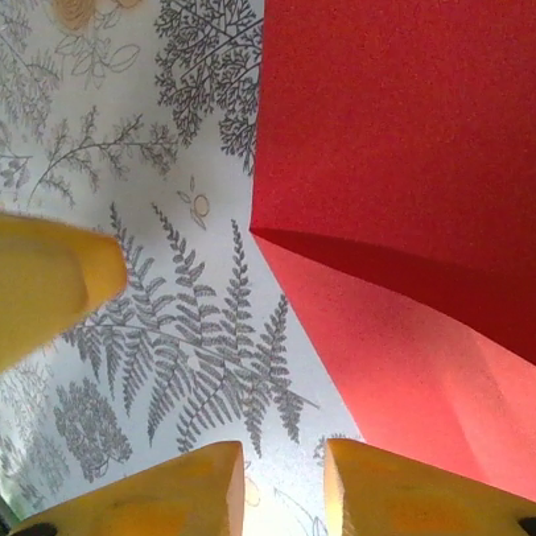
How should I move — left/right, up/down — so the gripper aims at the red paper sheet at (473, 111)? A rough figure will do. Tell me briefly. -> Roughly 2 in right and 2 in up.
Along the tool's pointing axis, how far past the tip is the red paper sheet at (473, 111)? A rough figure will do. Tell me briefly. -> Approx. 2 in.
